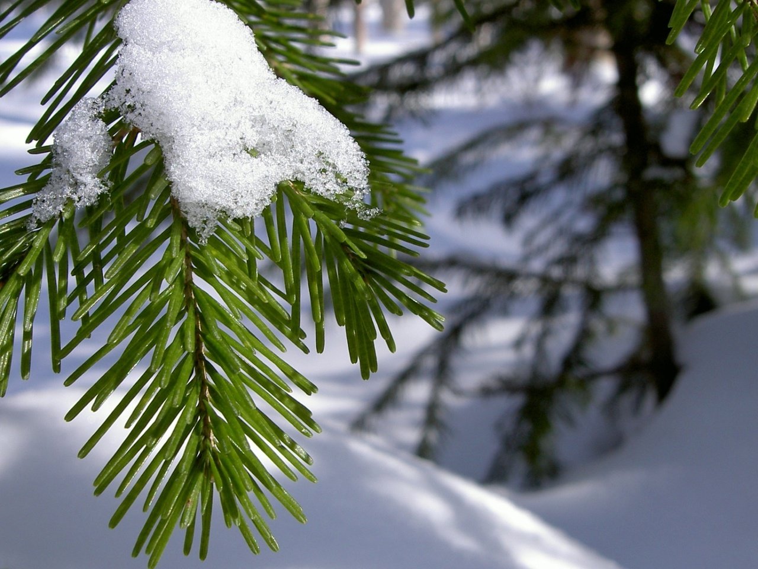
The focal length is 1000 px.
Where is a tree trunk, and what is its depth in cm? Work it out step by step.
Pixel: (643, 211)
Edge pixels: (628, 18), (664, 397)
Size in pixels = sqrt((664 - 628)^2 + (397 - 18)^2) = 381 px
Actual size ≈ 100.0 cm
Distance = focal length * actual size / size in pixels = 1000 * 100.0 / 381 = 262.5 cm
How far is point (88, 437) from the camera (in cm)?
148.6
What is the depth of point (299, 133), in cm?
113.6
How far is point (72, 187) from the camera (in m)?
1.110
